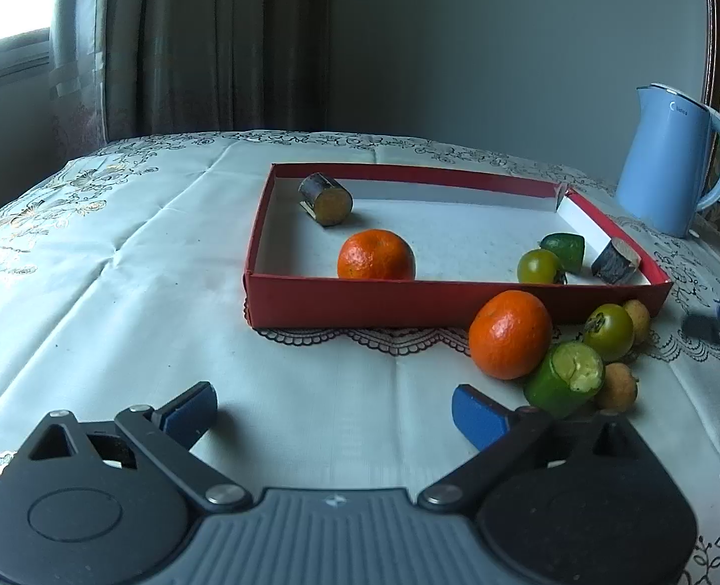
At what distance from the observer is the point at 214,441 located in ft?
0.44

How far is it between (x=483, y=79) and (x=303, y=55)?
586mm

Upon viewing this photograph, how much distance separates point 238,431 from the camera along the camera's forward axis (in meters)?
0.14

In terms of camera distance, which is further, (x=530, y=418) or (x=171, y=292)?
(x=171, y=292)

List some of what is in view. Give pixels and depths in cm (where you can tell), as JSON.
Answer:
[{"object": "blue kettle", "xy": [665, 161]}, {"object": "dark lace doily", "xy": [371, 336]}, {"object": "table", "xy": [95, 291], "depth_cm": 19.8}, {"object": "green tomato", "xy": [608, 331], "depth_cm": 18.1}, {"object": "red tray", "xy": [395, 305], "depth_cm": 18.8}]

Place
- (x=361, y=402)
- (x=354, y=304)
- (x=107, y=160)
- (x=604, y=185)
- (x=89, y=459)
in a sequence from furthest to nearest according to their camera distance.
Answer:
(x=604, y=185), (x=107, y=160), (x=354, y=304), (x=361, y=402), (x=89, y=459)

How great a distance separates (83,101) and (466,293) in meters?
0.77

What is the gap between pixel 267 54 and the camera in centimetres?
94.4

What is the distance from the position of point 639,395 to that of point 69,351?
0.33 m

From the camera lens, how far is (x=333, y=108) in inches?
47.61

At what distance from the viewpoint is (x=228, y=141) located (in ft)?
1.61

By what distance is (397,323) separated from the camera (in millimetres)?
197

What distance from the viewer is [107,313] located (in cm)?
18.3

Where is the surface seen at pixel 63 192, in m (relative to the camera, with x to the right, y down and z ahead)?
(-0.366, -0.128, 0.339)

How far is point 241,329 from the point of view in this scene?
0.19 meters

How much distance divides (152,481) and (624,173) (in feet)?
2.28

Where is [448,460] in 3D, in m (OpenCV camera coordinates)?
(0.037, 0.068, 0.138)

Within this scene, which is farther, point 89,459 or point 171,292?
point 171,292
